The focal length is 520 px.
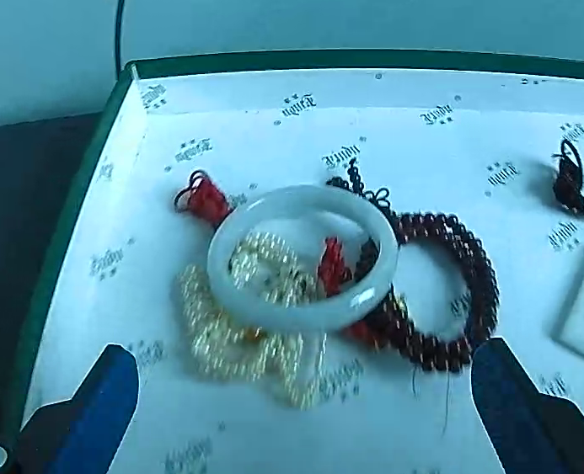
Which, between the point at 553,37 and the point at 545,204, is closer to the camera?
the point at 545,204

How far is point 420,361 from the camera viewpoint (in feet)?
0.580

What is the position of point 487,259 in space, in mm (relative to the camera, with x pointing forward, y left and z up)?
(198, -79, -10)

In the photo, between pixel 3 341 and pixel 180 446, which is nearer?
pixel 180 446

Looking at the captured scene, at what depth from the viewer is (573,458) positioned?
0.230 feet

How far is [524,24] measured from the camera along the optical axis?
272mm

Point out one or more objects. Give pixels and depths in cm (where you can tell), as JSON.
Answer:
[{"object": "pearl strand", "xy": [233, 335]}, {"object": "box", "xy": [152, 137], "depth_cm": 25.6}]

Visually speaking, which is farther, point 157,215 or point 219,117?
point 219,117

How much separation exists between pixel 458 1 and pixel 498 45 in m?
0.043

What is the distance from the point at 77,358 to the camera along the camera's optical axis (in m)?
0.185

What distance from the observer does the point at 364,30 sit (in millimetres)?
279

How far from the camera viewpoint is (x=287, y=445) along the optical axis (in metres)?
0.171

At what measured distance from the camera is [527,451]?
0.083 metres

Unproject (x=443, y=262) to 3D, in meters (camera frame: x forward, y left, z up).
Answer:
(0.209, -0.063, -0.011)

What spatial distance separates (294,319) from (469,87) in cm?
15.7

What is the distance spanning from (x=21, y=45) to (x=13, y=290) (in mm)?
159

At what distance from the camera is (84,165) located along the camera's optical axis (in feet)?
0.689

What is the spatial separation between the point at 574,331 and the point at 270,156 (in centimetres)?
16.0
